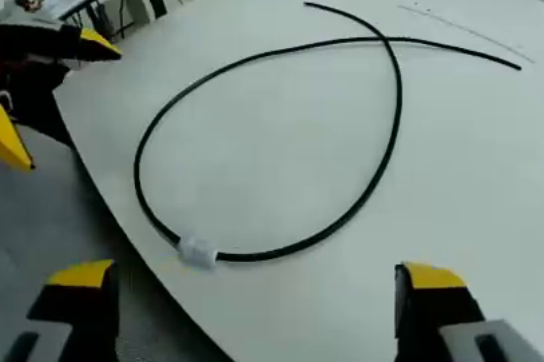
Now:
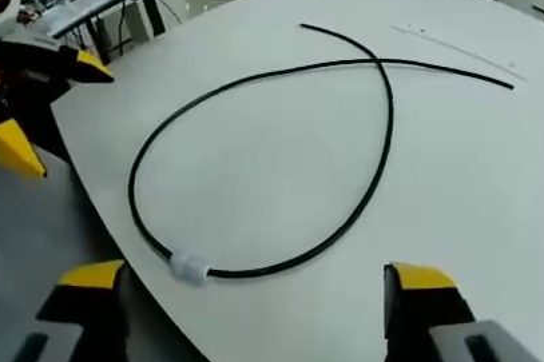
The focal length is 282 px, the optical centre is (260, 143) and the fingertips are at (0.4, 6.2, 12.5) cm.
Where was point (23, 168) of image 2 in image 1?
[10, 159]
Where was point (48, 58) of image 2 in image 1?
[50, 38]
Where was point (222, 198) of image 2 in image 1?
[229, 179]
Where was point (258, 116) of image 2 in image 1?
[265, 95]
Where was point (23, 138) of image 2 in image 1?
[8, 124]
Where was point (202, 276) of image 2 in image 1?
[211, 260]
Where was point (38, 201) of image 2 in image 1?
[37, 191]
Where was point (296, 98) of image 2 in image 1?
[302, 76]
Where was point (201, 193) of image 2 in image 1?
[207, 174]
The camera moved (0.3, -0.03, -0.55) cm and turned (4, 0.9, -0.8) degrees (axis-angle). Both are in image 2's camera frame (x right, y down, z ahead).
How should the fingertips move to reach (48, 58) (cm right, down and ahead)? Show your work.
In image 1: (50, 38)
Lens distortion: too large to triangulate
Estimated depth ≈ 20.8 cm
Right of the camera ≈ -20.7 cm
Down from the camera ≈ -8.3 cm
From the fingertips = (right, down, depth) - fingertips = (-20.7, -8.3, 20.8) - (0.4, 6.2, 12.5) = (-21.1, -14.5, 8.3) cm
Between the fingers? no
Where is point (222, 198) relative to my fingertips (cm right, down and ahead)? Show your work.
In image 1: (229, 179)
Lens distortion: small
With the camera's turn undone = (229, 179) rotated by (-4, -0.9, 0.8) degrees = (223, 199)
Parallax in x = 223 - 222 = 1 px, too small to triangulate
Estimated depth ≈ 26.1 cm
Right of the camera = (x - centre x) × depth / focal length = (222 - 260) × 26.1 / 282 = -3.5 cm
Down from the camera = (y - centre y) × depth / focal length = (198 - 143) × 26.1 / 282 = 5.1 cm
From the fingertips = (right, down, depth) - fingertips = (-3.5, 5.1, 26.1) - (0.4, 6.2, 12.5) = (-3.9, -1.1, 13.6) cm
Between the fingers? no
